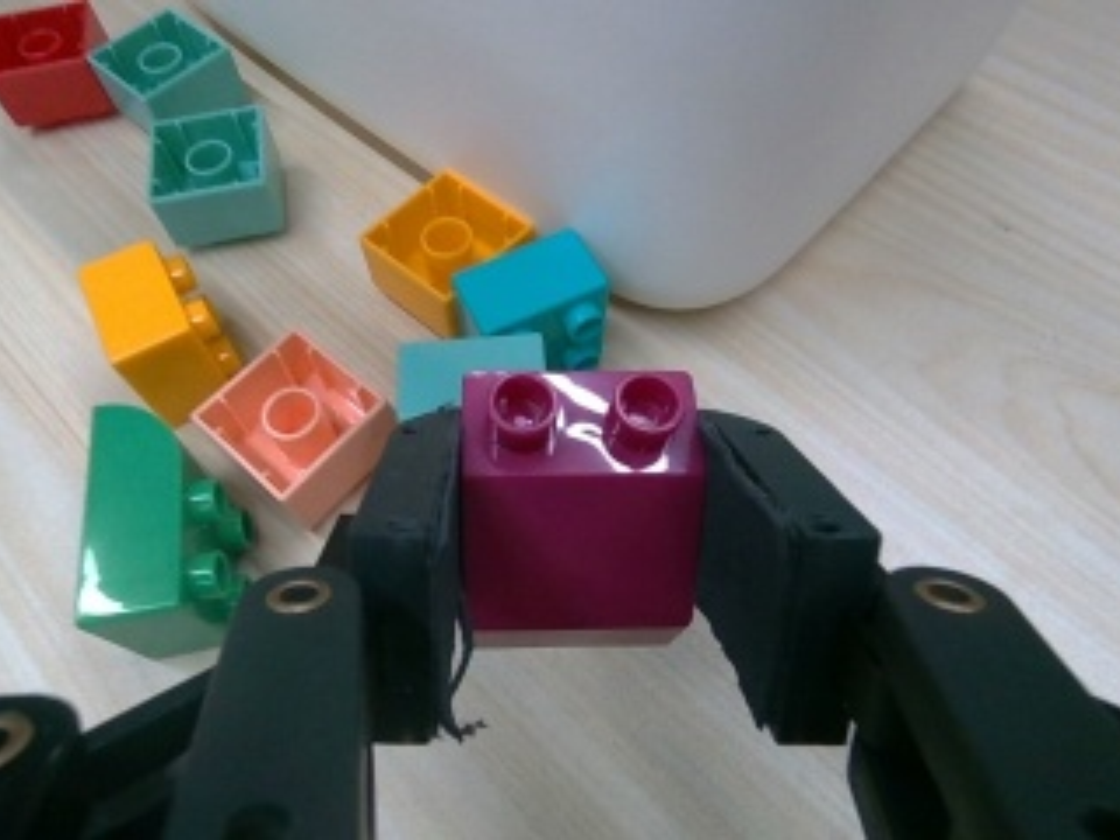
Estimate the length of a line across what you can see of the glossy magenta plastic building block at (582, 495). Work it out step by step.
Physical size ≈ 3.4 cm
Edge pixels: (582, 372), (582, 635)
Apparent size = 635 - 372 = 263 px
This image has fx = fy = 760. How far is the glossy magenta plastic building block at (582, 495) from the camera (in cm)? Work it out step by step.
Depth = focal length × physical size / apparent size = 760 × 3.4 / 263 = 9.8 cm
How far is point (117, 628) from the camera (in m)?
0.143
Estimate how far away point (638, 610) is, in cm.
9.6
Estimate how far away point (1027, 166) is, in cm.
22.5
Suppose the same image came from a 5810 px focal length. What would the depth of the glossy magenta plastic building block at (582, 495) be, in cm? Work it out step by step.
Depth = focal length × physical size / apparent size = 5810 × 3.4 / 263 = 75.1 cm
